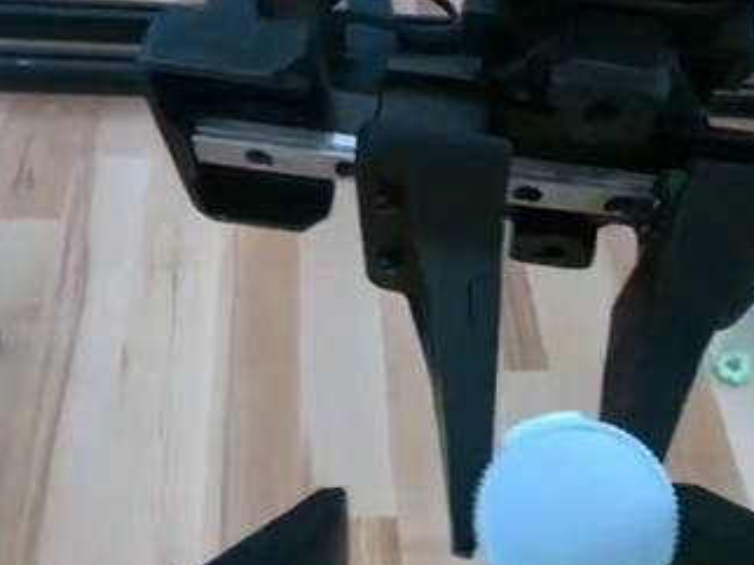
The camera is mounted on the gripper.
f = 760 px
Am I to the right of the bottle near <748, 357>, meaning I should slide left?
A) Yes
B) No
B) No
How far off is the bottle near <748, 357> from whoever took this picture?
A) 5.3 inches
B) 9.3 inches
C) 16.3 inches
C) 16.3 inches
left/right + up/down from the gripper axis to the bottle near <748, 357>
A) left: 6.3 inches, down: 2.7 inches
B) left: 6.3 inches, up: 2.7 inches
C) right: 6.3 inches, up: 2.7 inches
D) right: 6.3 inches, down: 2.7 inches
D) right: 6.3 inches, down: 2.7 inches
